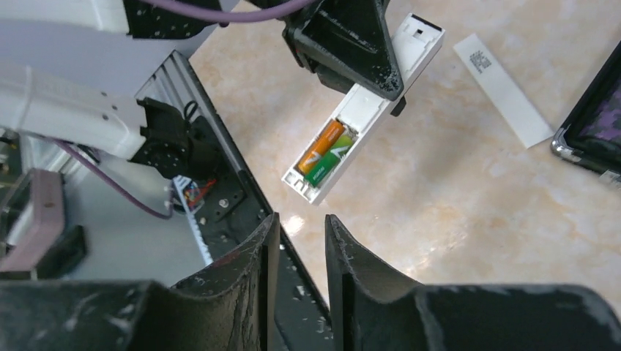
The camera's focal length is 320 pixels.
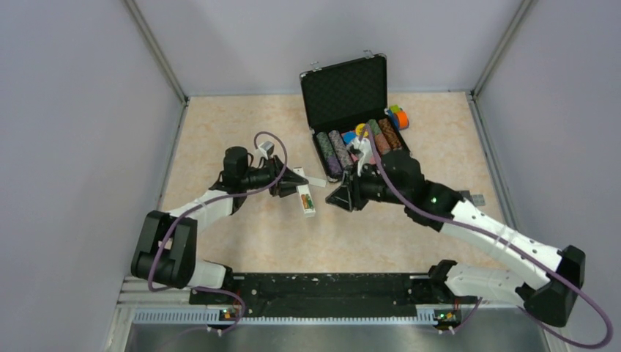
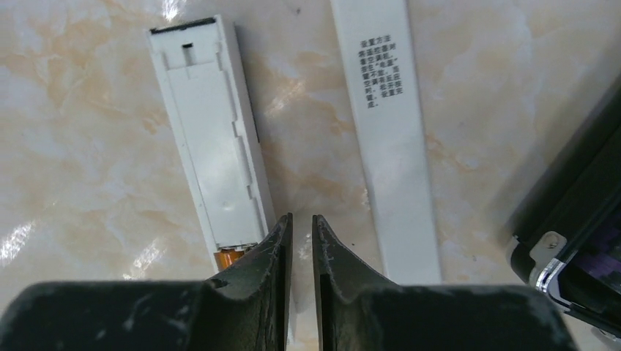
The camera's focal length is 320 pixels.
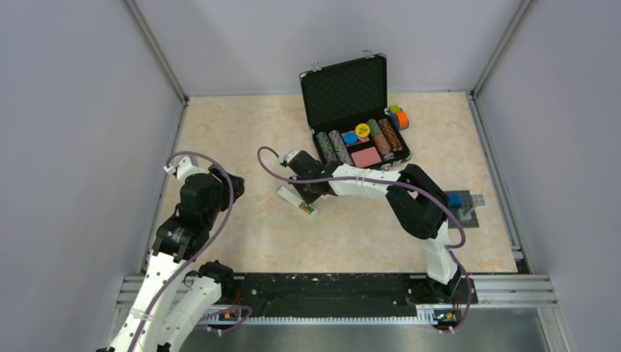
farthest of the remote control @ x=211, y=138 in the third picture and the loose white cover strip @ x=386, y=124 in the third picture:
the loose white cover strip
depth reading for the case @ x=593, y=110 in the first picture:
278 mm
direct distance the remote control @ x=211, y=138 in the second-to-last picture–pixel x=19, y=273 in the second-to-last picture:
154 mm
